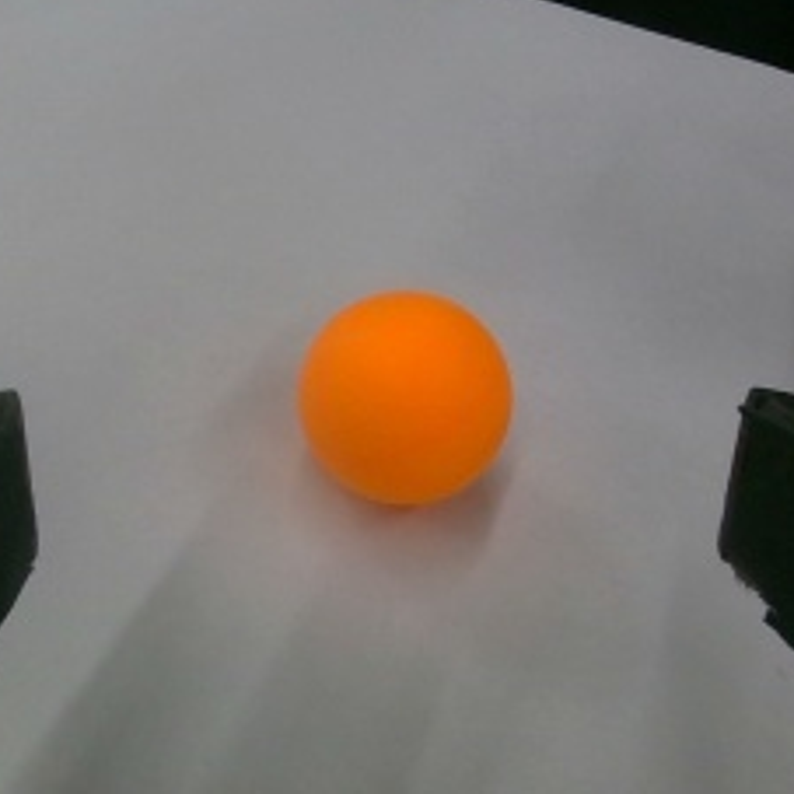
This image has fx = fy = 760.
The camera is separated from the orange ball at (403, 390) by 0.127 m.
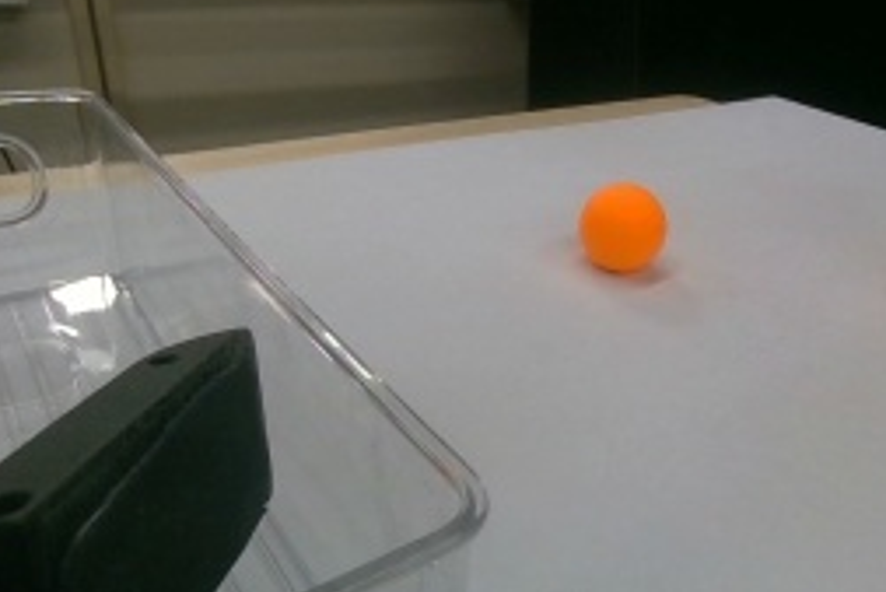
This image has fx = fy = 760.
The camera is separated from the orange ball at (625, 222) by 0.333 m.
